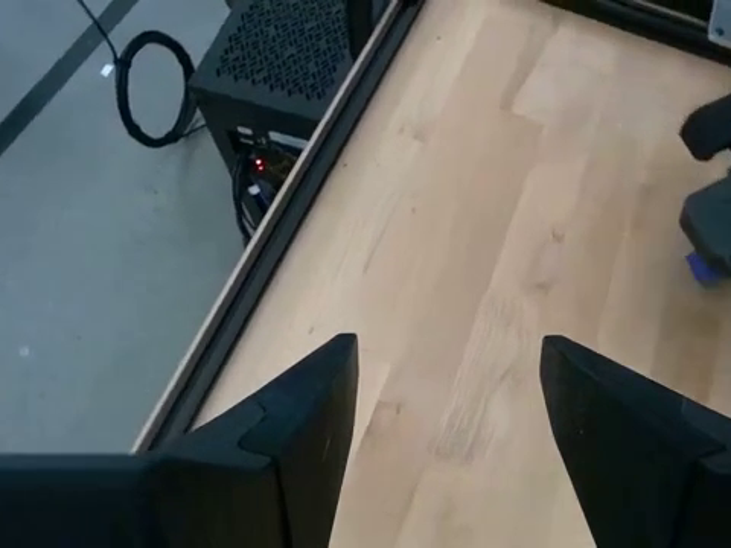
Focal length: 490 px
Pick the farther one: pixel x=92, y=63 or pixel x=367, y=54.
pixel x=92, y=63

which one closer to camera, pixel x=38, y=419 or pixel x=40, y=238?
pixel x=38, y=419

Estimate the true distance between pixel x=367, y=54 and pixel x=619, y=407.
46.5 centimetres

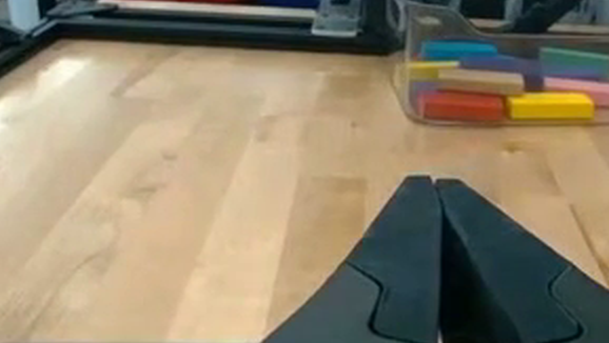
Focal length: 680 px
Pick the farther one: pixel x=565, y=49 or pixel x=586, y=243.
pixel x=565, y=49

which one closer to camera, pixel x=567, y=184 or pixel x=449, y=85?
pixel x=567, y=184

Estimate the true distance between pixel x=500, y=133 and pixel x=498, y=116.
2.9 centimetres

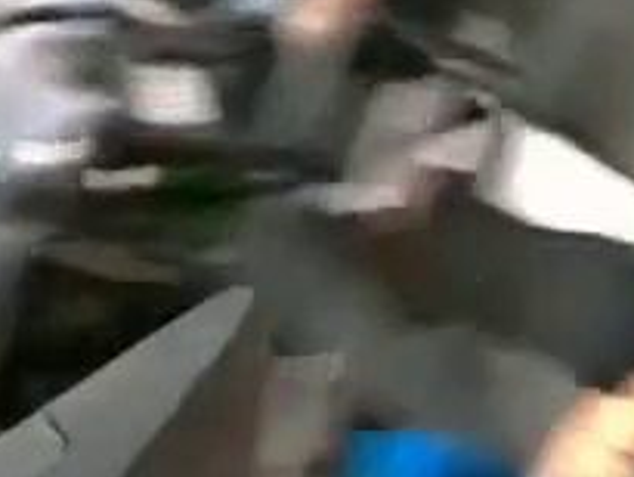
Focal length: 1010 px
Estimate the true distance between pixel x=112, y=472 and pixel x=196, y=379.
1.5 centimetres

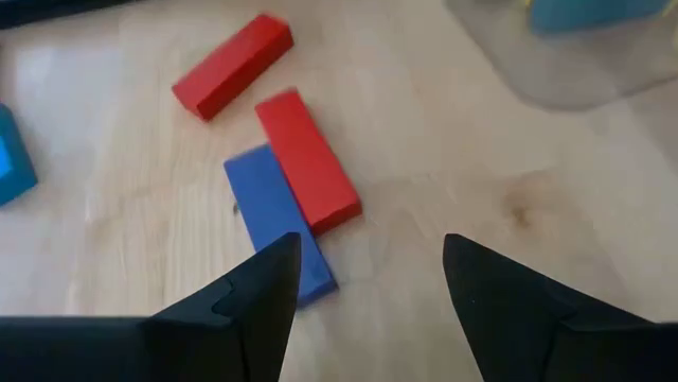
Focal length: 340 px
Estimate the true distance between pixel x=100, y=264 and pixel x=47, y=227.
4.2 centimetres

